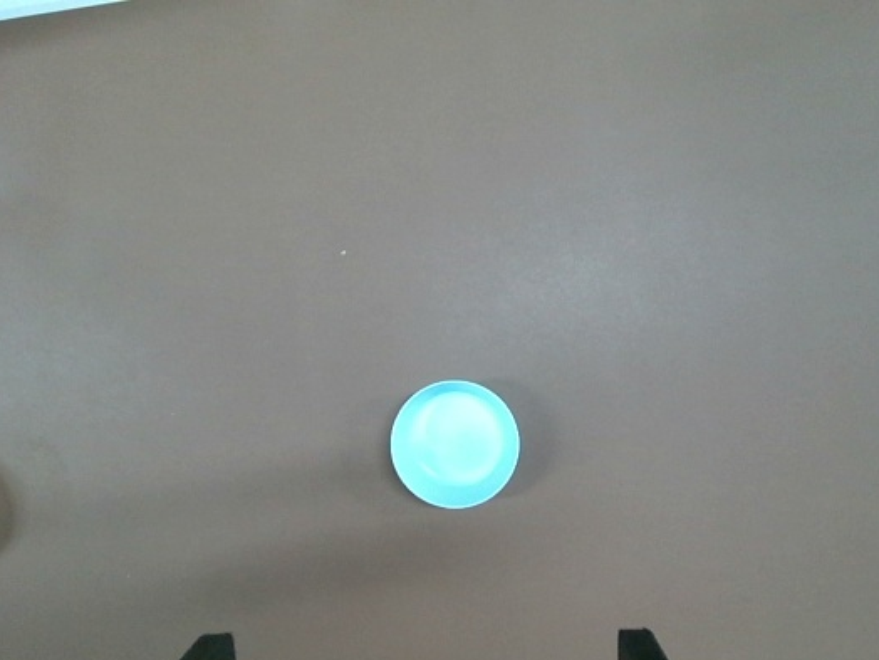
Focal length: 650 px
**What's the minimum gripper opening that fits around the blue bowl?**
12.3 centimeters

